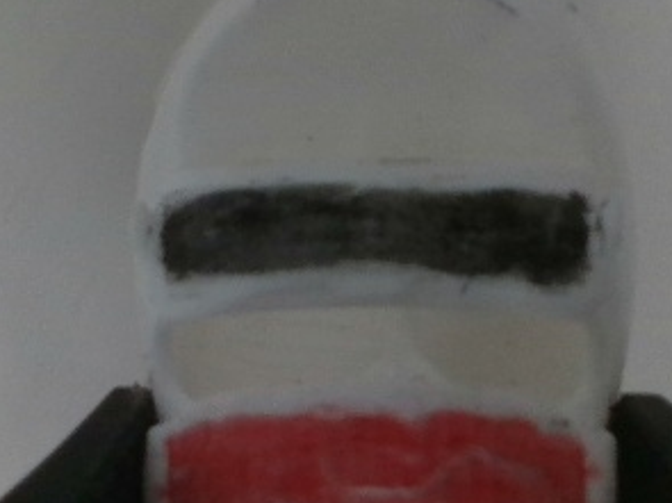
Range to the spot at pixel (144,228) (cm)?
roughly 10.4 centimeters
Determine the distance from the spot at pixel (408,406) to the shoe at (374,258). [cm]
roughly 1.4 centimeters
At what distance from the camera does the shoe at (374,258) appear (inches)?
roughly 3.8 inches
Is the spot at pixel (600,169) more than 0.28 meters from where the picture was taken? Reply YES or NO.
NO
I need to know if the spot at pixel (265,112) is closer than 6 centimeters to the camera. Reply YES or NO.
NO
